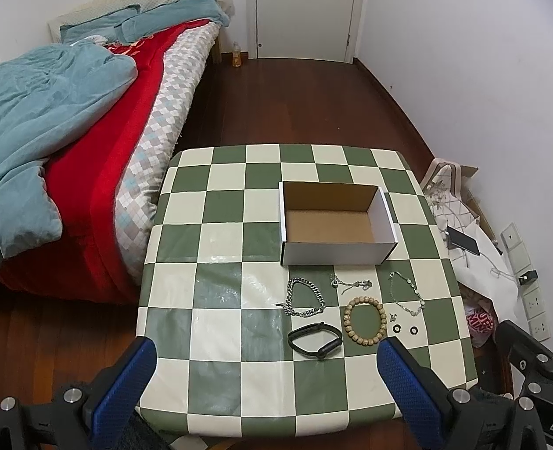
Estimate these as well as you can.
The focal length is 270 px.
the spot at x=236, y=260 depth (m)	0.43
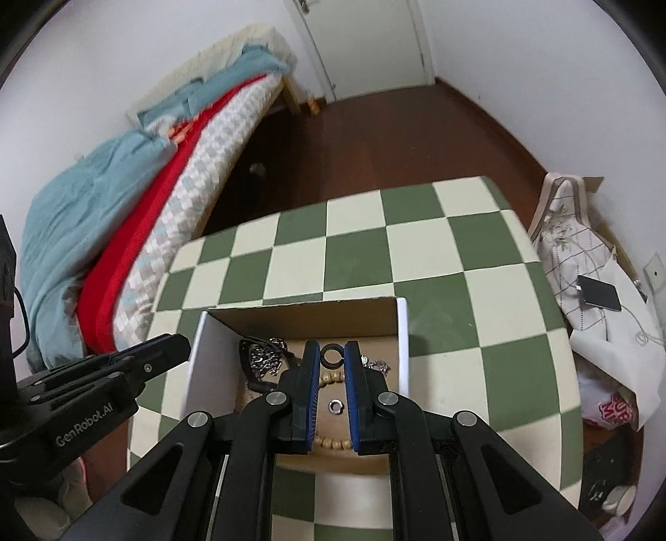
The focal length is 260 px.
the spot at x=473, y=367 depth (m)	0.19
